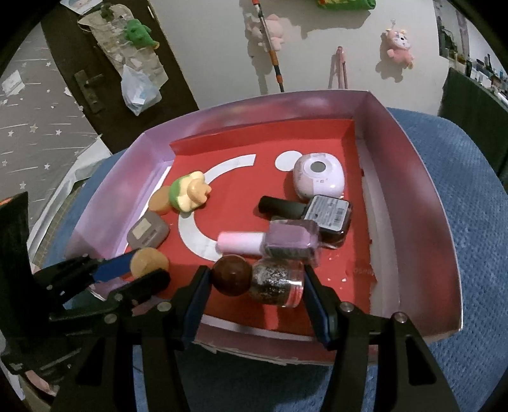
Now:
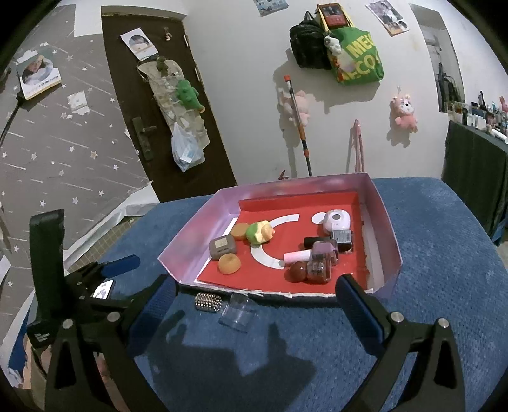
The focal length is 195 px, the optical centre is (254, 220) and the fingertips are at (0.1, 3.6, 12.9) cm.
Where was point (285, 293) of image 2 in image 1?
[205, 344]
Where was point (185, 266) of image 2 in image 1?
[107, 252]
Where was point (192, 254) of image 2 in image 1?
[115, 234]
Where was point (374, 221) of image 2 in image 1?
[382, 168]
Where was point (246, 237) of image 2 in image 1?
[171, 205]
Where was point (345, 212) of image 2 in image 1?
[334, 158]
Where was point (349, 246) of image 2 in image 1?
[340, 236]
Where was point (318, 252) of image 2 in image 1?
[278, 243]
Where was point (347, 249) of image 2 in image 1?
[336, 239]
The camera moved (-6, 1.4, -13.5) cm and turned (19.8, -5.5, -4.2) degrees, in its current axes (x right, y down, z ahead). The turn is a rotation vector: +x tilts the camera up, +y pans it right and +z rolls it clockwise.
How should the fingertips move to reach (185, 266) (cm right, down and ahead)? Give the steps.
Match in image 1: (107, 252)
Lens distortion: too large to triangulate
Depth ≈ 31.6 cm
Right of the camera ≈ -12.0 cm
Down from the camera ≈ 8.1 cm
From the fingertips = (right, down, depth) − fingertips = (-12.0, 8.1, 31.6) − (0.1, 3.6, 12.9) = (-12.1, 4.5, 18.7) cm
Is that point where the fingertips would close? no
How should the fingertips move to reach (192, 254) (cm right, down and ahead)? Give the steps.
Match in image 1: (115, 234)
Lens distortion: too large to triangulate
Depth ≈ 33.7 cm
Right of the camera ≈ -11.2 cm
Down from the camera ≈ 6.3 cm
From the fingertips = (right, down, depth) − fingertips = (-11.2, 6.3, 33.7) − (0.1, 3.6, 12.9) = (-11.3, 2.7, 20.8) cm
Is that point where the fingertips would close? no
